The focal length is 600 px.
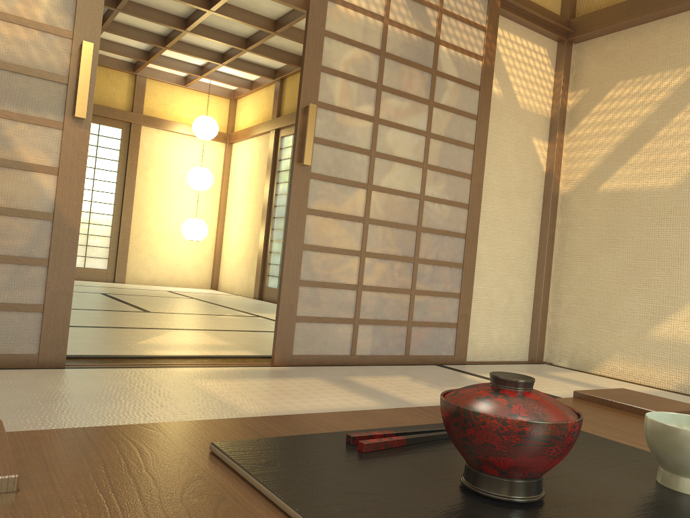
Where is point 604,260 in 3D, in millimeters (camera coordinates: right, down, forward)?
(1670, 11, 3841)

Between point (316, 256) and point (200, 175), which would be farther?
point (200, 175)

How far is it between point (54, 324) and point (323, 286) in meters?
1.26

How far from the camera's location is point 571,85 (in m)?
4.17

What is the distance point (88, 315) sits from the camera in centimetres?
413

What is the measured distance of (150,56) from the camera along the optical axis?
7566 millimetres

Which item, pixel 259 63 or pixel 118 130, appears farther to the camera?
pixel 118 130

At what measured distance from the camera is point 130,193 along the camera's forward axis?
27.2 ft

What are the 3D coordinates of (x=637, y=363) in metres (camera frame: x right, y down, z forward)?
(1.76, 0.63, 3.61)

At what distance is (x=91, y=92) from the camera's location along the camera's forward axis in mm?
2403

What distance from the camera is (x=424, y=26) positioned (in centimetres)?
337

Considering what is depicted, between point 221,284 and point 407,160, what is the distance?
6075 millimetres

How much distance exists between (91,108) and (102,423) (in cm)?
134

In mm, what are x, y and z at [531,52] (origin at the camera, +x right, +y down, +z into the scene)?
(1256, -1387, 4027)

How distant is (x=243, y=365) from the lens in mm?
2812

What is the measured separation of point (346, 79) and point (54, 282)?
1.71 m

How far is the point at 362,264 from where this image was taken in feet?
10.5

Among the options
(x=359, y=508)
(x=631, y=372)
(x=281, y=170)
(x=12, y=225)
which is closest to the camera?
(x=359, y=508)

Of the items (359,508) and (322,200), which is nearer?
(359,508)

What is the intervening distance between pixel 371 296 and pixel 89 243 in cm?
604

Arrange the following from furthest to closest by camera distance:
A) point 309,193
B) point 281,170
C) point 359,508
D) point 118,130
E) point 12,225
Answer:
point 118,130 → point 281,170 → point 309,193 → point 12,225 → point 359,508

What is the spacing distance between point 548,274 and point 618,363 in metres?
0.74

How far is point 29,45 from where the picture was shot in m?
2.28
